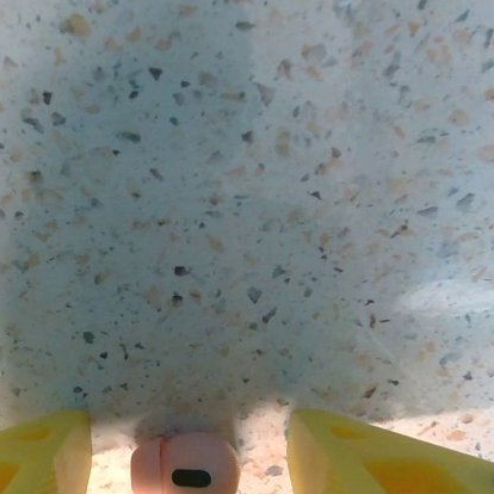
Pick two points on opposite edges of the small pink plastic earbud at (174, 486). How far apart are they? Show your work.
Actual size ≈ 2.0 cm
Edge pixels: (131, 486), (238, 486)
Size in the image = 238 - 131 = 107 px
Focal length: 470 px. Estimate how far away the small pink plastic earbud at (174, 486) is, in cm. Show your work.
Depth = focal length · actual size / size in the image = 470 · 2.0 / 107 = 8.8 cm
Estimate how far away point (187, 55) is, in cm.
7.0
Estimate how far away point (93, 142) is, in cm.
7.4
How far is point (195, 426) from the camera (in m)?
0.094
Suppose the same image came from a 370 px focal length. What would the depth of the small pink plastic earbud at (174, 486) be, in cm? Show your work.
Depth = focal length · actual size / size in the image = 370 · 2.0 / 107 = 6.9 cm
